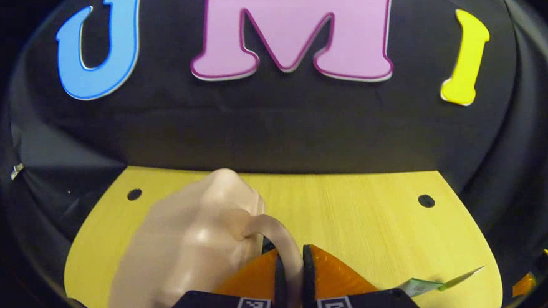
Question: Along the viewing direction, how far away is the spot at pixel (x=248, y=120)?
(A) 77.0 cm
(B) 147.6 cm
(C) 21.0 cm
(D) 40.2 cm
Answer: (D) 40.2 cm

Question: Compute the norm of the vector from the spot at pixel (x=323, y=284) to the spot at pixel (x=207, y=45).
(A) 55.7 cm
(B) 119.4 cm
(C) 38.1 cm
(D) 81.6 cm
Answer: (C) 38.1 cm

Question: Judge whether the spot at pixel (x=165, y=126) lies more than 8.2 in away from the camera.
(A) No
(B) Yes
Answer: (B) Yes

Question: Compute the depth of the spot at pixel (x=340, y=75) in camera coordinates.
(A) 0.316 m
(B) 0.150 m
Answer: (A) 0.316 m

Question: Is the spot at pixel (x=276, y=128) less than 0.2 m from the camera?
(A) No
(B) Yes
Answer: (A) No

